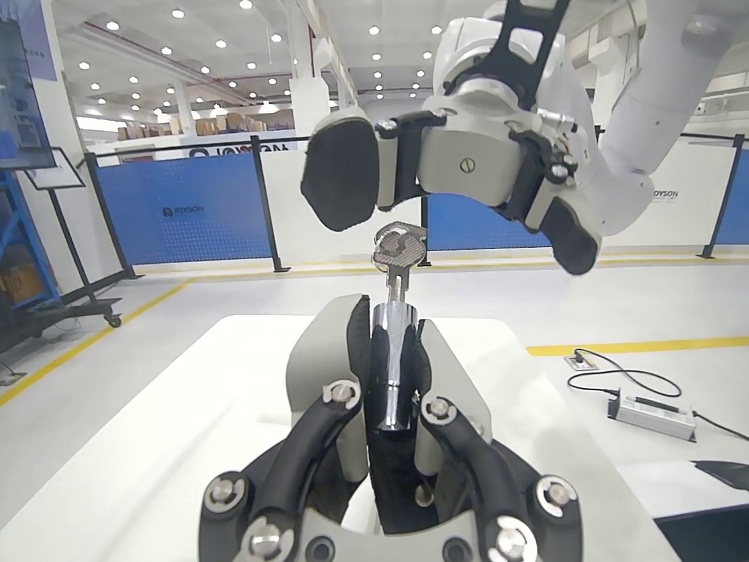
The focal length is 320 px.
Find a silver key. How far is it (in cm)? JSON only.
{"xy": [399, 243], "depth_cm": 13.8}
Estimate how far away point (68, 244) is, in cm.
232.6
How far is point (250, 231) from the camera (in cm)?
302.3
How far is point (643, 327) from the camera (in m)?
1.828
